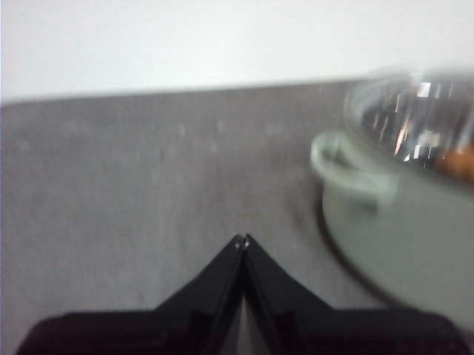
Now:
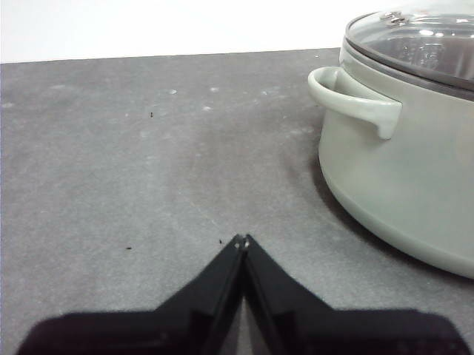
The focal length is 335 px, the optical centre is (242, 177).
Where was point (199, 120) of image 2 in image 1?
[207, 161]
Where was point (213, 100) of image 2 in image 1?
[221, 139]
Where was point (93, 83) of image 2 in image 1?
[106, 121]
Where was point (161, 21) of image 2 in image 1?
[171, 59]
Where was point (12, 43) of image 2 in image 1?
[28, 79]
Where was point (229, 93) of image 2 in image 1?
[236, 131]
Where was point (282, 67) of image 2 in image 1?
[287, 103]
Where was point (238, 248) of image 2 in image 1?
on the gripper
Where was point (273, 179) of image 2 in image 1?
[278, 225]
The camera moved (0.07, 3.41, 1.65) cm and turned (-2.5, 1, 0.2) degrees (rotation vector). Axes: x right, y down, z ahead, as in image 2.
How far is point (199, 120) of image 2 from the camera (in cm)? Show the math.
Same point in image 1: (207, 161)
Lens distortion: small
Corrected for the turn = (207, 161) rotated by (2.5, -1, -0.2) degrees = (201, 146)
Shift in y = 146 − 120 = 26 px
Pixels from centre = 146 − 177 = -31 px
Depth = (focal length × move down − pixels from centre × move ahead) / shift = (335 × 3.41 − (-31) × 1.65) / 26 = (1142.35 − (-51.15)) / 26 = 1193.5 / 26 = 45.9 cm
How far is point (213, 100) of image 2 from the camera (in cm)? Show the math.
Same point in image 1: (221, 139)
Lens distortion: small
Corrected for the turn = (221, 139) rotated by (2.5, -1, -0.2) degrees = (215, 124)
Shift in y = 124 − 100 = 24 px
Pixels from centre = 124 − 177 = -53 px
Depth = (focal length × move down − pixels from centre × move ahead) / shift = (335 × 3.41 − (-53) × 1.65) / 24 = (1142.35 − (-87.45)) / 24 = 1229.8 / 24 = 51.2 cm
